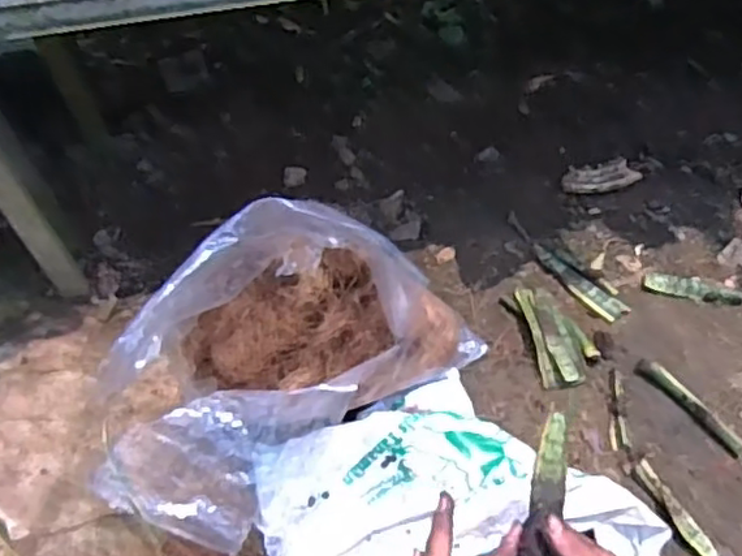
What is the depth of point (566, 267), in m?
1.03
